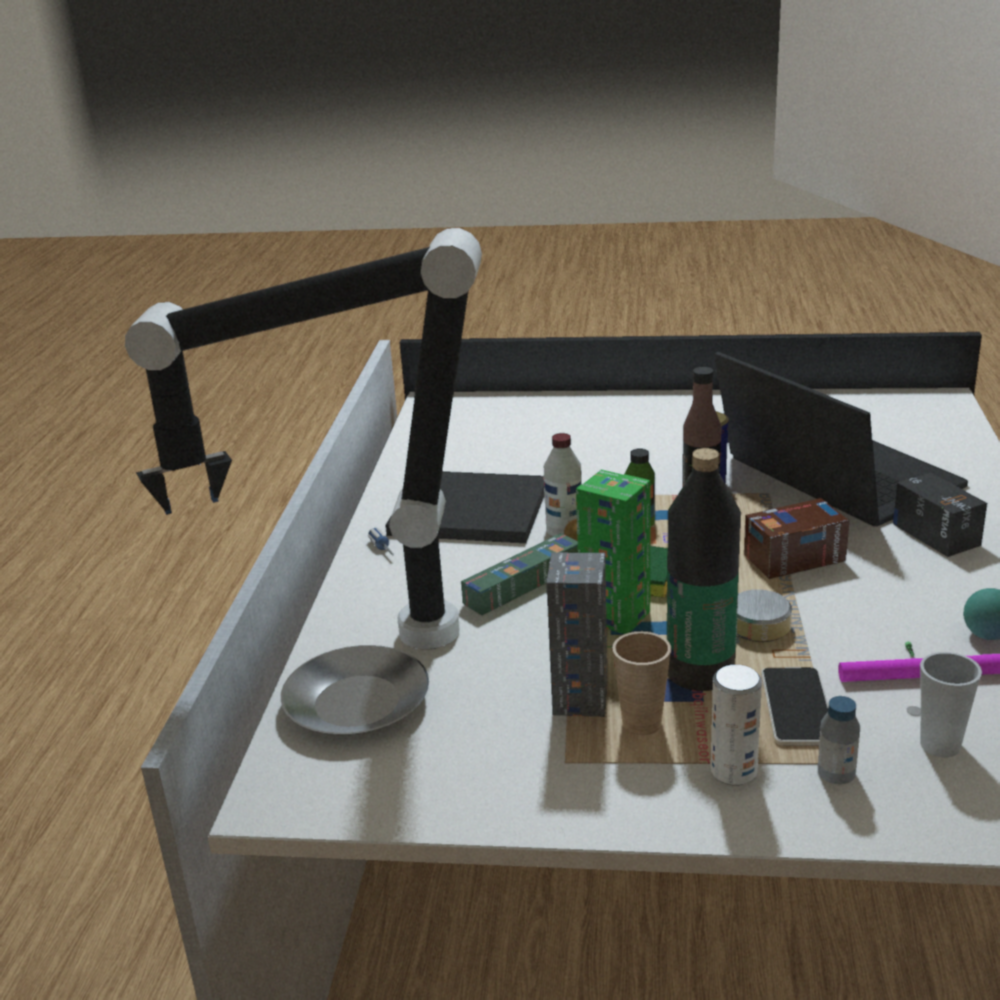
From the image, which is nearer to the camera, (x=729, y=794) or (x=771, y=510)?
(x=729, y=794)

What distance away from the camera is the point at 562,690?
1.526m

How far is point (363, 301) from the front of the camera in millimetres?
1486

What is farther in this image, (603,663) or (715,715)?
(603,663)

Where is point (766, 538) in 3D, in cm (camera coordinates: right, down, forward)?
(38.1, 5.5, 178.1)

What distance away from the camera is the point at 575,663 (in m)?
1.505

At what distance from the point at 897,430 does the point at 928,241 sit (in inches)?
142.81

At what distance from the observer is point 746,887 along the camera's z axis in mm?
2190

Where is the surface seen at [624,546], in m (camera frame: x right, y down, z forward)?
(0.163, 0.061, 1.629)

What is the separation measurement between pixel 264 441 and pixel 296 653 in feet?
7.789

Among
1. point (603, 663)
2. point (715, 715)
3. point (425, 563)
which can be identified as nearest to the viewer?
point (715, 715)

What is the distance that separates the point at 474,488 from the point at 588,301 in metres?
3.096

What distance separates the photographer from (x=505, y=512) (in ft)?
6.513

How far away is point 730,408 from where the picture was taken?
2.087 m

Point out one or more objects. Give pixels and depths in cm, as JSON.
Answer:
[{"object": "box", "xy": [940, 514], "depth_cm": 181.9}, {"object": "phone", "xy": [795, 704], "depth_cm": 152.5}]

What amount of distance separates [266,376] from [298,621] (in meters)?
2.767

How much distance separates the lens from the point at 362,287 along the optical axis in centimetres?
147.4

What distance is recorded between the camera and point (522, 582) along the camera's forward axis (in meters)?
1.788
